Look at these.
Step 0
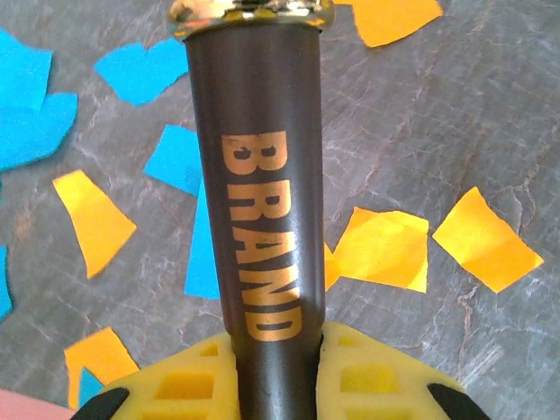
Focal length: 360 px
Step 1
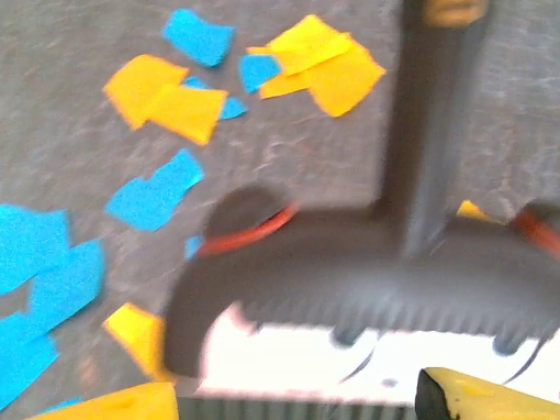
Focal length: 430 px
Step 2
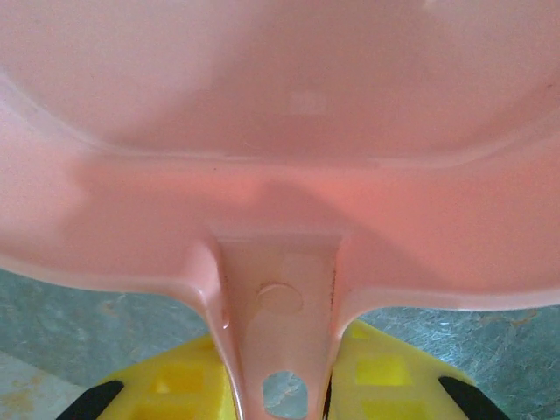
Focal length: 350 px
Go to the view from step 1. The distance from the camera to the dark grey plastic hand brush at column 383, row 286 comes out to 4.8 inches.
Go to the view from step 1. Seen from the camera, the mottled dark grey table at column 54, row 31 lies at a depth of 16.2 inches.
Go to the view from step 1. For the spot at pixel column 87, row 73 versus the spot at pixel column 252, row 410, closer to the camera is the spot at pixel column 252, row 410.
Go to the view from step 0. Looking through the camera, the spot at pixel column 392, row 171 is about 8.9 inches away.
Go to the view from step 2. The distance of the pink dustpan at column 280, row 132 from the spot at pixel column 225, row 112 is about 0.5 inches.
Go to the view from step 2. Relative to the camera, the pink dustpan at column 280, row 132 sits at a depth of 3.1 inches.
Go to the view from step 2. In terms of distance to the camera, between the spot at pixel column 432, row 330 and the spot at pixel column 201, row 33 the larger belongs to the spot at pixel column 432, row 330.
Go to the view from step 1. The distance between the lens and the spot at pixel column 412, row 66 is 4.1 inches.
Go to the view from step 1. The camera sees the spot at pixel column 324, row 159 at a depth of 13.1 inches.
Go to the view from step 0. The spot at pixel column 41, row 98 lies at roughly 9.5 inches from the camera.
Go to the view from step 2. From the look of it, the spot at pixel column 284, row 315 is 2.5 inches from the camera.
